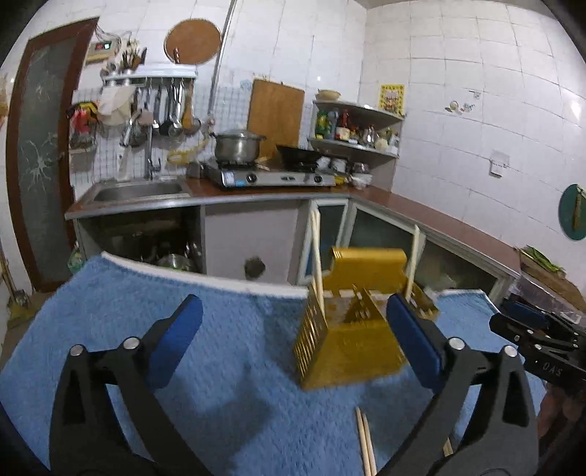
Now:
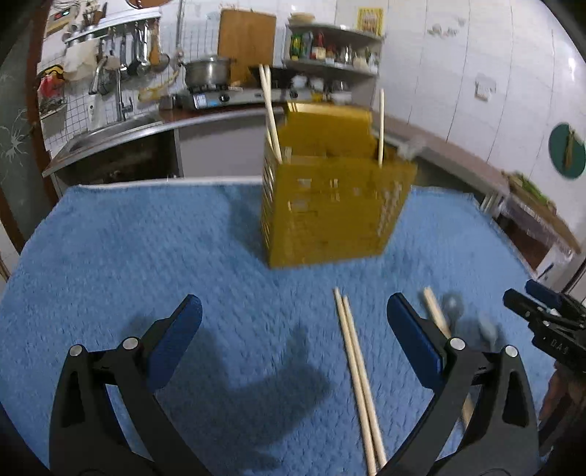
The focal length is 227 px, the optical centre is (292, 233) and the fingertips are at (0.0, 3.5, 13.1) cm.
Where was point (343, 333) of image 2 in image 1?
[361, 443]
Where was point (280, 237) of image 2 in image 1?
[316, 369]
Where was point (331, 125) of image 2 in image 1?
[369, 267]
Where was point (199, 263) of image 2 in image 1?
[237, 380]
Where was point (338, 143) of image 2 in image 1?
[372, 283]
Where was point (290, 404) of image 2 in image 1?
out of view
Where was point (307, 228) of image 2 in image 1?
[339, 360]
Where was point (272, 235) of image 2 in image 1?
[310, 369]
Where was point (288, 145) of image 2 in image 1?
[329, 288]
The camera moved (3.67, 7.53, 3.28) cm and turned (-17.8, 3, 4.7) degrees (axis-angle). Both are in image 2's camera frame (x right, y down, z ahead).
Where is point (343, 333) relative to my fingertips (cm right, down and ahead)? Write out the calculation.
In image 1: (361, 443)
Lens distortion: too large to triangulate
Estimated depth ≈ 19.8 cm
Right of the camera ≈ 4.8 cm
Down from the camera ≈ 9.5 cm
Offset = (right, down, depth) - fingertips = (4.8, 9.5, 19.8) - (0.0, 3.5, 13.1) = (4.8, 6.0, 6.7) cm
Between the fingers? no
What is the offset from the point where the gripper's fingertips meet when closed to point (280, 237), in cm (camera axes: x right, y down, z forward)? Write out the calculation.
In image 1: (316, 369)
Lens distortion: too large to triangulate
Estimated depth ≈ 22.2 cm
Right of the camera = (x - centre x) · depth / focal length = (280 - 292) · 22.2 / 227 = -1.2 cm
Down from the camera = (y - centre y) · depth / focal length = (237 - 233) · 22.2 / 227 = 0.4 cm
Offset = (right, down, depth) - fingertips = (-1.2, 0.4, 22.2) - (0.0, 3.5, 13.1) = (-1.2, -3.1, 9.1) cm
Between the fingers? no
